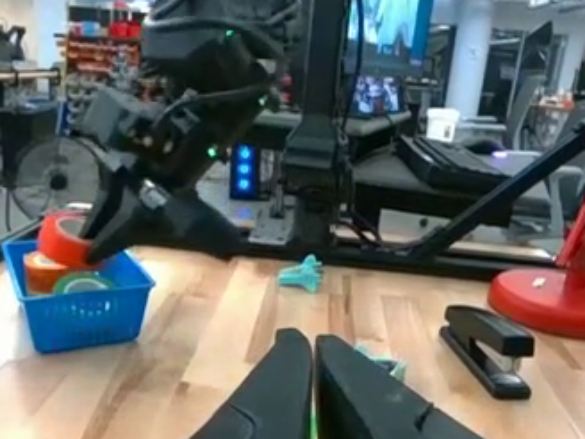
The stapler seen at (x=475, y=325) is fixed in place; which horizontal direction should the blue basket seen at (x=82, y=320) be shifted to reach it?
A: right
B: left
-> A
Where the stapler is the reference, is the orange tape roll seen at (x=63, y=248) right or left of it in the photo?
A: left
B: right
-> A
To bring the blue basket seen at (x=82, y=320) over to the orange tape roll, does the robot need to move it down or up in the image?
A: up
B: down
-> A
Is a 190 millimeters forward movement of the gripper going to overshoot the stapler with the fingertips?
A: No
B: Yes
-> A
